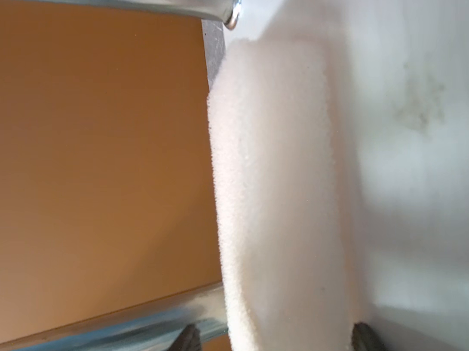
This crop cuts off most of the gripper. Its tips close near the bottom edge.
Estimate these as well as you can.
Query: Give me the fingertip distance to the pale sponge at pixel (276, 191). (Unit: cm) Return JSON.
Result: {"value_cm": 4.6}
